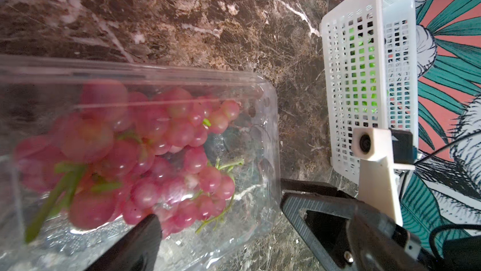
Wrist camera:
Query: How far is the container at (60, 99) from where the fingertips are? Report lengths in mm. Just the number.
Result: 143
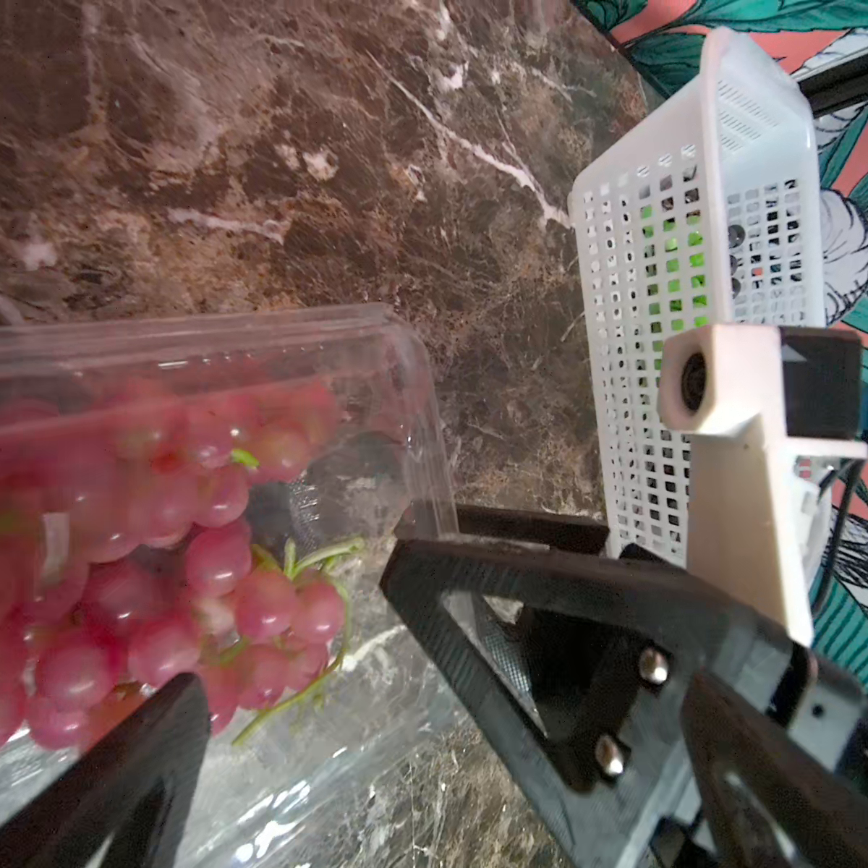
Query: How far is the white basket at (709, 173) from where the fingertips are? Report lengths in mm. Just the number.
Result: 258
